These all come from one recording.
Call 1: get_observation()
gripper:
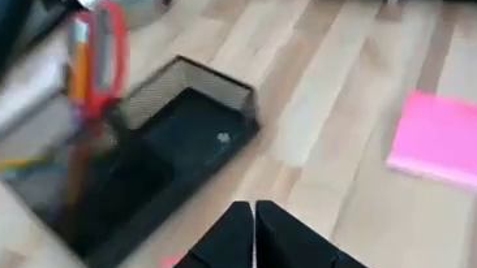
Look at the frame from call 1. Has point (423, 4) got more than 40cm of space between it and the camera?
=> Yes.
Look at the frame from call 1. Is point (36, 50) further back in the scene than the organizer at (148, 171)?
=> Yes.
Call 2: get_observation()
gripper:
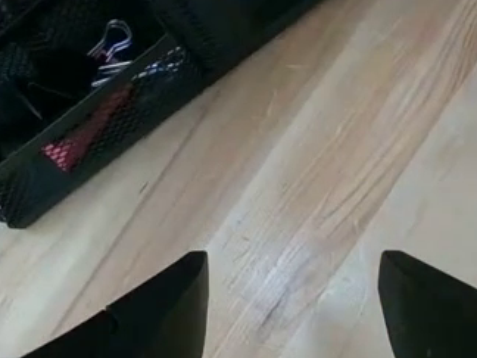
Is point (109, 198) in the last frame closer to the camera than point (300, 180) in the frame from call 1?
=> Yes.
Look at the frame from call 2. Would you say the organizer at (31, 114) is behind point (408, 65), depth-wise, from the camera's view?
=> Yes.
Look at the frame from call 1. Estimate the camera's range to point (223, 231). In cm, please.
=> 8.5
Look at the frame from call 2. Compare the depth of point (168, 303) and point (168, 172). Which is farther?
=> point (168, 172)
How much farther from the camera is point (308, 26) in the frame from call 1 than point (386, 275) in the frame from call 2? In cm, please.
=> 42.0
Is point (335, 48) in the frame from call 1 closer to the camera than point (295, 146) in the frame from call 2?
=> No.
